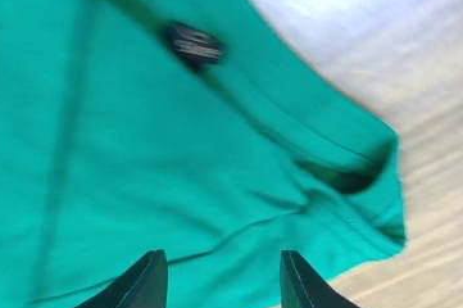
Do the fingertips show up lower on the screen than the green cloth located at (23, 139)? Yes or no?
Yes
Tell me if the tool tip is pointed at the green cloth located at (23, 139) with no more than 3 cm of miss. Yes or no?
No
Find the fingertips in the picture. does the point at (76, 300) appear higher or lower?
Lower
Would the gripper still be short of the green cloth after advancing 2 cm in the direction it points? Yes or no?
Yes
